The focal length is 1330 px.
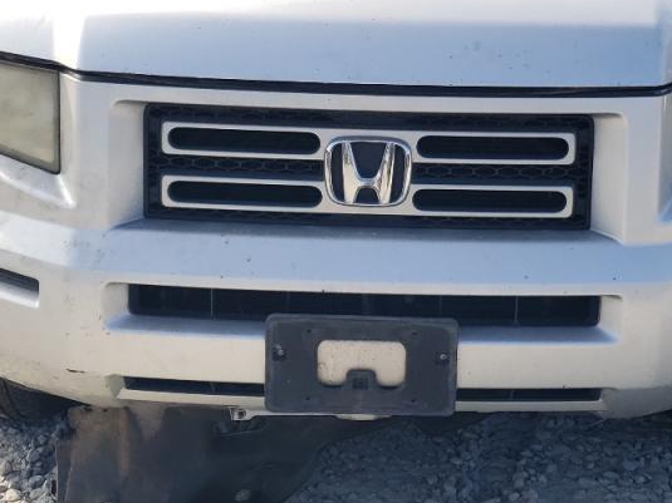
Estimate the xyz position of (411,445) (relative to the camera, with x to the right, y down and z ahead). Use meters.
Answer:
(0.18, 0.46, 3.22)

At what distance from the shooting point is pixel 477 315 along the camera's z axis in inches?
93.2

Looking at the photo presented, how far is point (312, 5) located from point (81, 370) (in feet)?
2.54

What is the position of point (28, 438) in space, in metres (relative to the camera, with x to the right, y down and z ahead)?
(-0.72, 0.44, 3.22)

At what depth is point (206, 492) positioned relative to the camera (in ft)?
9.20

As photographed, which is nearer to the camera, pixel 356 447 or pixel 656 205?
pixel 656 205

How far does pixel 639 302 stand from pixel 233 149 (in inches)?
30.1

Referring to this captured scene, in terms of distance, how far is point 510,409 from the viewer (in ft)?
7.92

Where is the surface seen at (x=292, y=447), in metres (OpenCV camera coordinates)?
(-0.09, 0.41, 2.86)

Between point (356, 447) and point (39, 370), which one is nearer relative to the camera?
point (39, 370)

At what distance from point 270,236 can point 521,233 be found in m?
0.45

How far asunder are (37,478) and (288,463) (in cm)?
59

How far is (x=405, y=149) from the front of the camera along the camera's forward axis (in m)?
2.34

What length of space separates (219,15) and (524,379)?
0.84m

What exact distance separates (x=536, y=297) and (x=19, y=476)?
135 centimetres

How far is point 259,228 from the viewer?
7.77ft

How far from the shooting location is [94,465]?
9.13 ft

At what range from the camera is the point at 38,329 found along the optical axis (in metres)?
2.42

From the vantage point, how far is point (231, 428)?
2.81m

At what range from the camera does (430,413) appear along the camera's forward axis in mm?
2349
